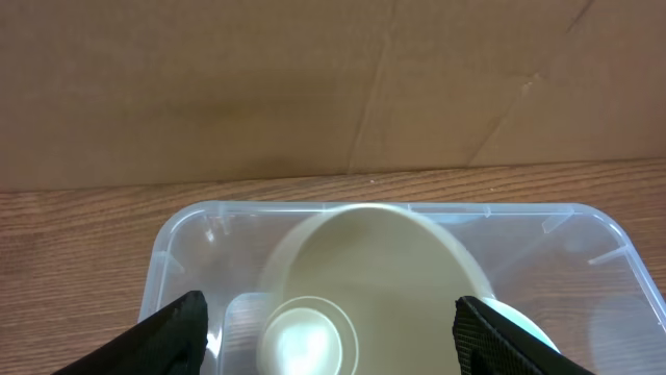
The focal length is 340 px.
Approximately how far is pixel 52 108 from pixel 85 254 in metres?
0.131

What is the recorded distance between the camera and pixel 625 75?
303 mm

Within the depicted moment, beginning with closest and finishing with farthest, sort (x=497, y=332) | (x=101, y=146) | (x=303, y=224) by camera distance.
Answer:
1. (x=497, y=332)
2. (x=303, y=224)
3. (x=101, y=146)

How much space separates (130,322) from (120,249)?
68 millimetres

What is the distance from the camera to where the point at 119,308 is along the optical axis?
27.9 cm

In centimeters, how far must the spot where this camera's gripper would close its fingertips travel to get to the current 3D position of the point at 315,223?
10.7

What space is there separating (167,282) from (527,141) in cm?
37.0

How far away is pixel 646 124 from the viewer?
0.373 meters

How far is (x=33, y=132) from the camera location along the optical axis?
258 mm

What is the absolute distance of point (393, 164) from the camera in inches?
14.49

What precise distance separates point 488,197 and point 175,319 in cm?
36.9

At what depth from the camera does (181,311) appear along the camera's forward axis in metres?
0.080

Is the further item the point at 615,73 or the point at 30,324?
the point at 615,73

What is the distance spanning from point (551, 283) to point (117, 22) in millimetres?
341

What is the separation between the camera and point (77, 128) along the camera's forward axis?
0.855 ft

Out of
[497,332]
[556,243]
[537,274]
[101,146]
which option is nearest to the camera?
[497,332]

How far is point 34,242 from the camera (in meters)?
0.300

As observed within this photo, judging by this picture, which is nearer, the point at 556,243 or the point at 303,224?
the point at 303,224

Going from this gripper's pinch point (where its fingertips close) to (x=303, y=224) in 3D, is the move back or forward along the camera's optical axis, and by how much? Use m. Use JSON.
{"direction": "forward", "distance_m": 0.109}

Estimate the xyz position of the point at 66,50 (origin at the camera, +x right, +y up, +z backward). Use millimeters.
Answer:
(-166, 85, -206)

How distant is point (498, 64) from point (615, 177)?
0.913ft

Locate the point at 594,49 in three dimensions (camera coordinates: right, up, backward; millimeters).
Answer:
(210, 112, -270)

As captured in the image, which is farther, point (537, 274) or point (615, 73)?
point (615, 73)

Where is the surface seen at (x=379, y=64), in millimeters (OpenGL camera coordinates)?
(33, 92, -251)

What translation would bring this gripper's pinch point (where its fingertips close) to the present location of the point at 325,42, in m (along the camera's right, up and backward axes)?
(-0.006, 0.133, -0.133)

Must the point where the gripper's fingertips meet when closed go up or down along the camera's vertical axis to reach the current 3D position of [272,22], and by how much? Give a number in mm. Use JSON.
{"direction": "up", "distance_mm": 138}

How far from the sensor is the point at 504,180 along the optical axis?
39.4 centimetres
